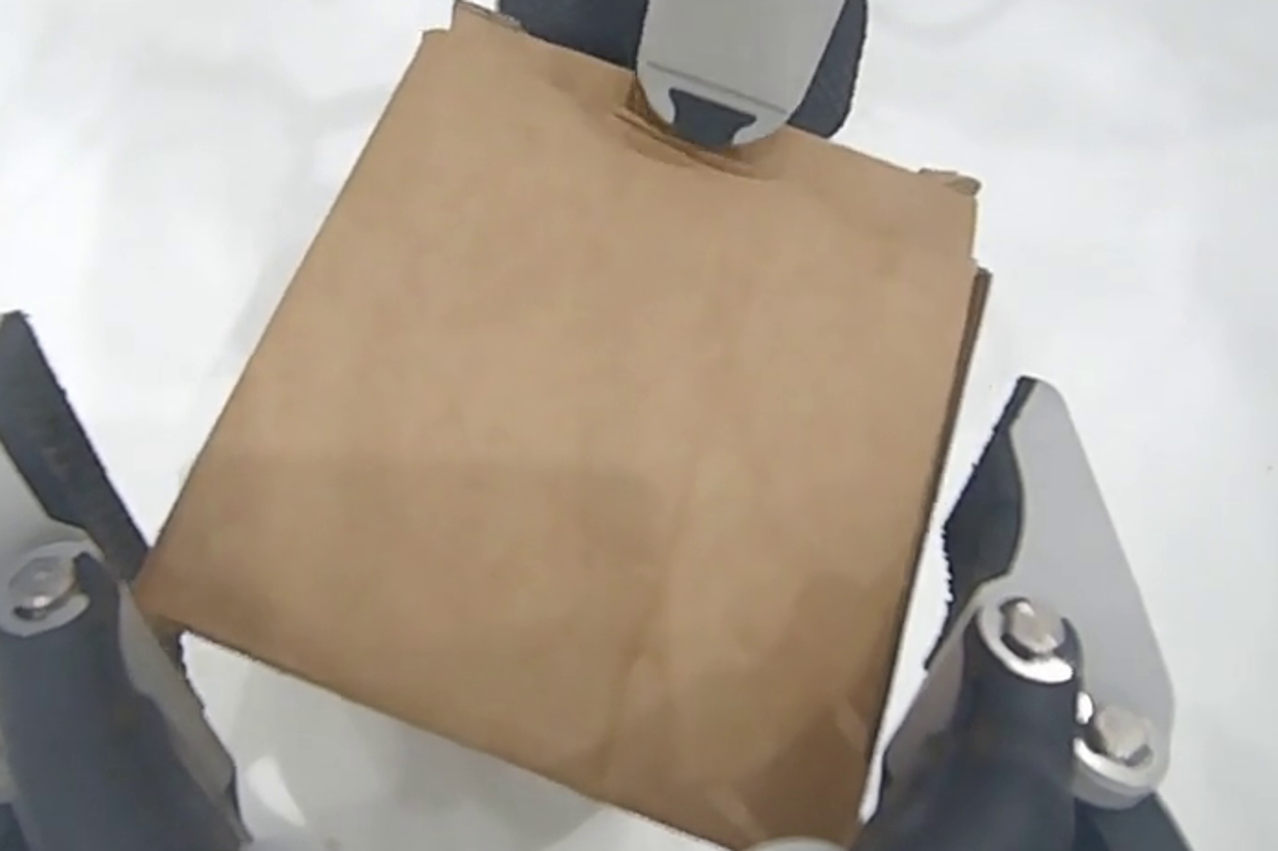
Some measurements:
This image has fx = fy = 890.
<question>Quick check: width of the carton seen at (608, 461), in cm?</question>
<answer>Approximately 8.0 centimetres.</answer>
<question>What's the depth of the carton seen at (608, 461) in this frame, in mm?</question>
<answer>About 99 millimetres from the camera.</answer>
